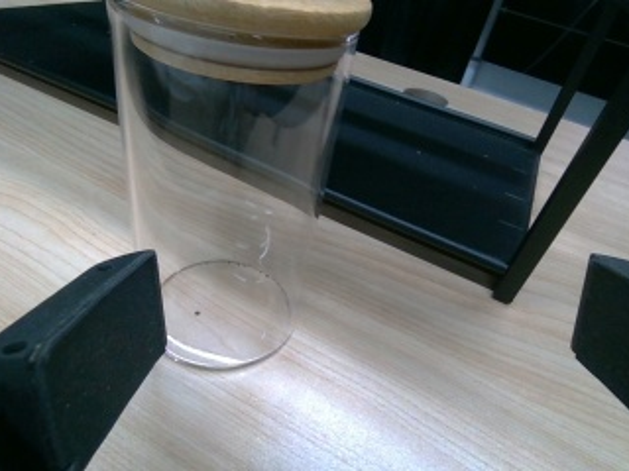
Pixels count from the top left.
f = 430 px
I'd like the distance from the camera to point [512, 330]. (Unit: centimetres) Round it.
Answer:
20
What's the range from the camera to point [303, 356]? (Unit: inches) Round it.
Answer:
7
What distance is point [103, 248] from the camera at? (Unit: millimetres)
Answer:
205
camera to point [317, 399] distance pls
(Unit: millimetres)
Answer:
160
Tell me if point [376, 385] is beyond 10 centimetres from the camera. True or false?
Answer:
true
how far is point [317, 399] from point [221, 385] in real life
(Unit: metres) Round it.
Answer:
0.04
